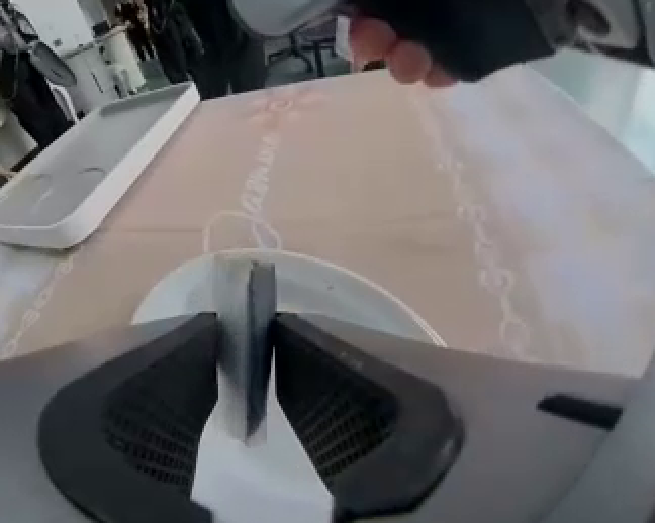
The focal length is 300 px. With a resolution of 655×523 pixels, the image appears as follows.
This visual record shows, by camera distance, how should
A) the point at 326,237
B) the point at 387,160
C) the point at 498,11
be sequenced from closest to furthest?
1. the point at 498,11
2. the point at 326,237
3. the point at 387,160

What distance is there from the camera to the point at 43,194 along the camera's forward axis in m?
0.24

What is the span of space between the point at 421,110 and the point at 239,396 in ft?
0.95

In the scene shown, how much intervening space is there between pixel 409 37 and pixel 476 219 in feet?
0.45

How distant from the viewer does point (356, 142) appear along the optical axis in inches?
10.43

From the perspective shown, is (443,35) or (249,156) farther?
(249,156)

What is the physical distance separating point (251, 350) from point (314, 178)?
169 millimetres

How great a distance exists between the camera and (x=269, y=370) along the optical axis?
0.11 metres

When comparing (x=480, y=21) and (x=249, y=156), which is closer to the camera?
(x=480, y=21)

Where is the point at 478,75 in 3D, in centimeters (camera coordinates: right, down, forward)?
(5.9, -6.3, 9.9)

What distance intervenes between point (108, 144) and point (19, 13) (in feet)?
7.31

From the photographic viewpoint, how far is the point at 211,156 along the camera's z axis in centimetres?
28.1

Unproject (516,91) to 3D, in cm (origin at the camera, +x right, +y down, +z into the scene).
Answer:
(20.7, -15.8, 27.8)

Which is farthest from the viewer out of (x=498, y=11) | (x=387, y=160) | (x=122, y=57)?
(x=122, y=57)

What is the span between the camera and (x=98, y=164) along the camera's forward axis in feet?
0.87

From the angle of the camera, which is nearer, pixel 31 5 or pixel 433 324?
pixel 433 324

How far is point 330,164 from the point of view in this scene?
252 mm

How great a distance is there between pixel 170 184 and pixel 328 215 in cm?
15.7

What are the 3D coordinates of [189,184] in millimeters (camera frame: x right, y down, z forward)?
(-126, -67, 254)

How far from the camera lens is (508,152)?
23.0 cm

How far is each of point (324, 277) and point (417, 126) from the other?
0.18 meters

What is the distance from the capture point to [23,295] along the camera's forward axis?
18.3cm

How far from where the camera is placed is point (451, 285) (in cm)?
17.6
